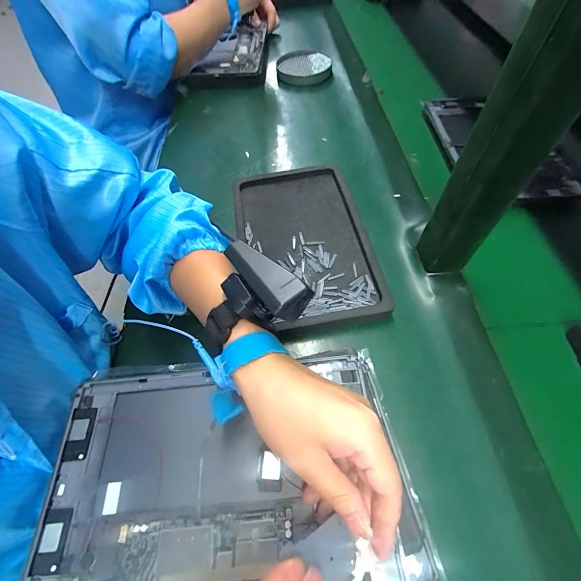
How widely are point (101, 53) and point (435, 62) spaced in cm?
88.8

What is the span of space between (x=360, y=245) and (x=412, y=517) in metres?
0.268

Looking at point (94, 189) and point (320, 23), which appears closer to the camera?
point (94, 189)

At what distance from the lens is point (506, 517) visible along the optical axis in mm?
242

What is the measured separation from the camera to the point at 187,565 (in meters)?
0.213

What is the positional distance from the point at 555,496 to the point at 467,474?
6.6 cm

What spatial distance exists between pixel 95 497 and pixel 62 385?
0.093 metres

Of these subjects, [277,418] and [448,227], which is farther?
[448,227]

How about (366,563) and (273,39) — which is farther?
(273,39)

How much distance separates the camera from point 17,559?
0.716 feet

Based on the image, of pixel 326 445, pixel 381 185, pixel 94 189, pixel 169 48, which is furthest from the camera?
pixel 169 48

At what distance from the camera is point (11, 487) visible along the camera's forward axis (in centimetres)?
22.0

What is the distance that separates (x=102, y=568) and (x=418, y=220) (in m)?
0.449

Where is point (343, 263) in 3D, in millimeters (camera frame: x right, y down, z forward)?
(62, -31, 366)

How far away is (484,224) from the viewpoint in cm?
28.7

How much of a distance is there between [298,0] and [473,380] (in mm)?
952

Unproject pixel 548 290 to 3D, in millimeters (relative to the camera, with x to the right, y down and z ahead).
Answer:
(294, 0, 356)

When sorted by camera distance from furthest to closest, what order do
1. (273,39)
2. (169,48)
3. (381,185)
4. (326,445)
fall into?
(273,39) > (169,48) > (381,185) > (326,445)

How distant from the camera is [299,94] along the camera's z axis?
23.50 inches

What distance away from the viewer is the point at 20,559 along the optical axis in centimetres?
21.9

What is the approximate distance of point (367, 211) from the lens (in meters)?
0.434

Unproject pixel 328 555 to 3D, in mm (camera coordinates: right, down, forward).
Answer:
(23, 157, 185)

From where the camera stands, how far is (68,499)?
0.783 ft
